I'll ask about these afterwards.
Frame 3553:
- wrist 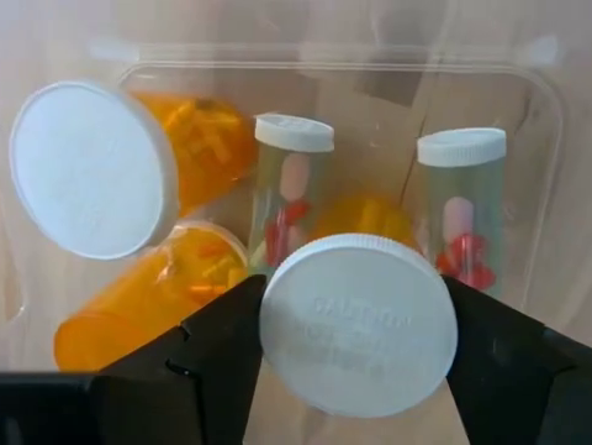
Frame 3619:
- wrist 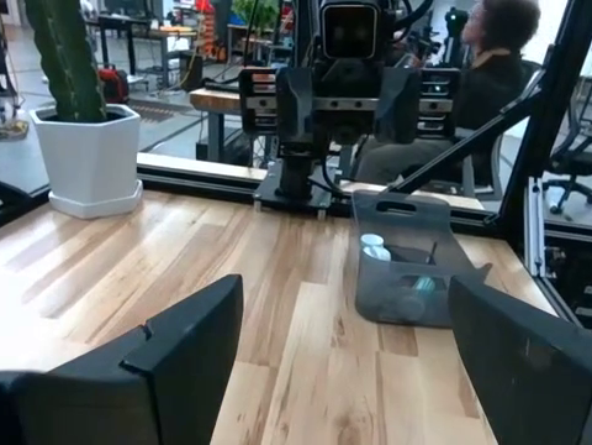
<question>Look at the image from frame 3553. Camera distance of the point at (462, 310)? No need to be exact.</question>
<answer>3 inches.</answer>
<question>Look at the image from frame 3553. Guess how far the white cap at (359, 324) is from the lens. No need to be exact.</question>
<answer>3 inches.</answer>
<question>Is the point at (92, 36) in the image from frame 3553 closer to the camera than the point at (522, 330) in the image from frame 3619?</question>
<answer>Nope.</answer>
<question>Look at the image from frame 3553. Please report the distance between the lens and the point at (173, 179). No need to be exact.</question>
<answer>4 inches.</answer>
